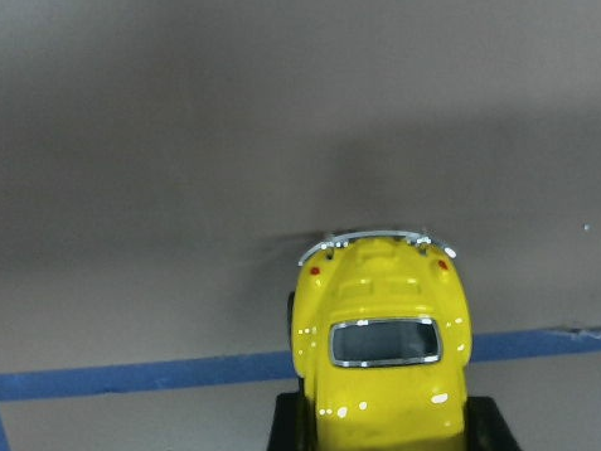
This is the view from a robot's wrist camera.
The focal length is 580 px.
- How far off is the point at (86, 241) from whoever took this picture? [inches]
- Approximately 7.0 inches.
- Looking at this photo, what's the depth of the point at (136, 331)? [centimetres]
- Approximately 18.6 centimetres.
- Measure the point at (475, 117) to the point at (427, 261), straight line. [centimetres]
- Approximately 4.4 centimetres.
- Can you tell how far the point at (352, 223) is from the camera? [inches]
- Approximately 6.8 inches.
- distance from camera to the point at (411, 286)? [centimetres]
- Approximately 14.6 centimetres.
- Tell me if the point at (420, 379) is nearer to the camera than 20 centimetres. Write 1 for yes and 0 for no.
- 1
